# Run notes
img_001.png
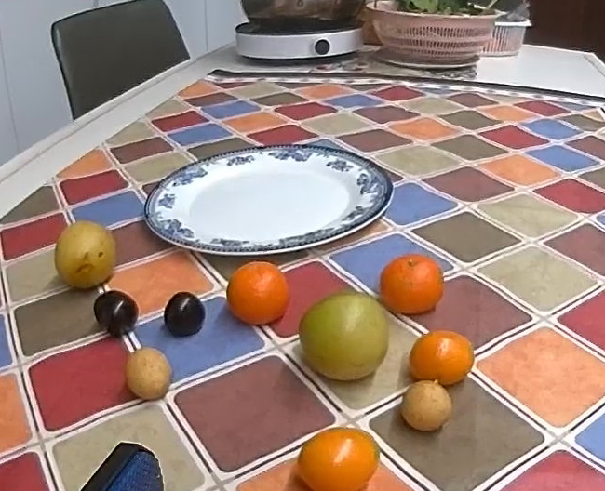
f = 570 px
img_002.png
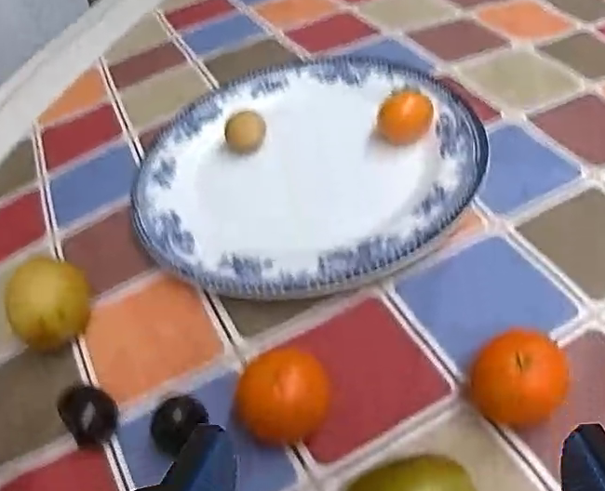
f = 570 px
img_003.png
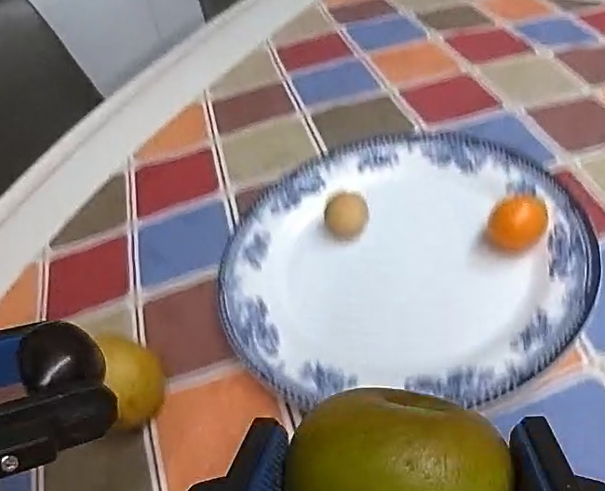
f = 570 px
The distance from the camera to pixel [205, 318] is 33cm.
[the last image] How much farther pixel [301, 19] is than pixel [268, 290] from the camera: 29cm.
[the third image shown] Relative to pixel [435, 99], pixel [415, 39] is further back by 8cm.
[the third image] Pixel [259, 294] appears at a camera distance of 33cm.
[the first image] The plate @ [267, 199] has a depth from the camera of 51cm.
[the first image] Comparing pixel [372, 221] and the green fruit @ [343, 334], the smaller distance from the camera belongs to the green fruit @ [343, 334].
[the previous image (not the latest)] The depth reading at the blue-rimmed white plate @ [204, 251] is 31cm.
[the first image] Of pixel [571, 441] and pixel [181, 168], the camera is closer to pixel [571, 441].
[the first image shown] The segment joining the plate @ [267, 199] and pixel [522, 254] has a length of 23cm.
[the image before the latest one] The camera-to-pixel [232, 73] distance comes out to 45cm.
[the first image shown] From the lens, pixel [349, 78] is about 92cm away.
